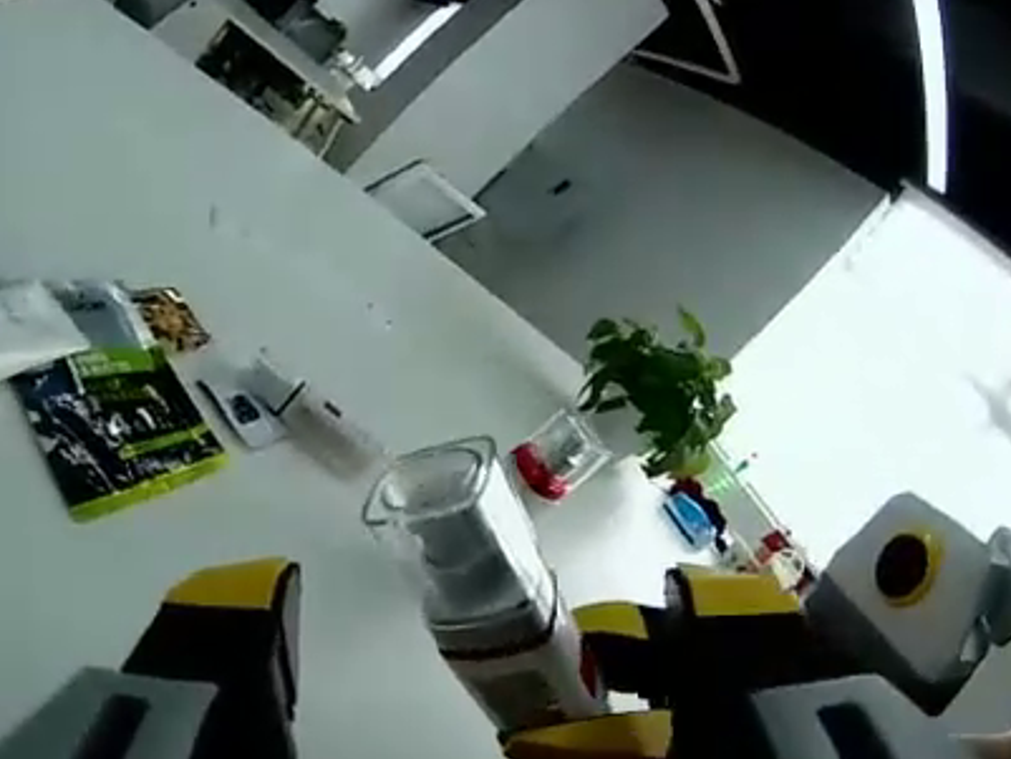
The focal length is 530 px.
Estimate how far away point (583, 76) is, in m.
2.941
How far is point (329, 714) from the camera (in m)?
0.211
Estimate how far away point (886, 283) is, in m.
2.143
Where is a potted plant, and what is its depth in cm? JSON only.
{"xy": [664, 384], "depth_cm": 100.5}
